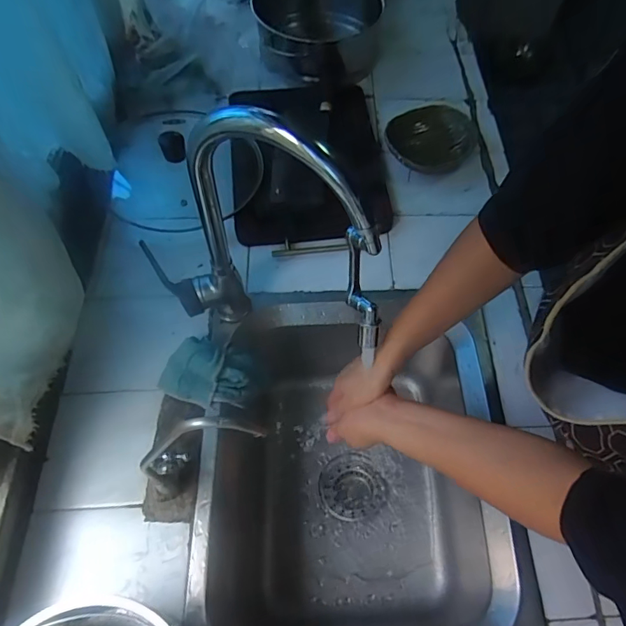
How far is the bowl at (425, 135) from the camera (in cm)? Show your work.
Opposite edges: (385, 138), (477, 138)
Physical size: about 16.7 cm
Size in the image = 477 - 385 = 92 px
Focal length: about 460 px
Depth = focal length * physical size / size in the image = 460 * 16.7 / 92 = 83.5 cm
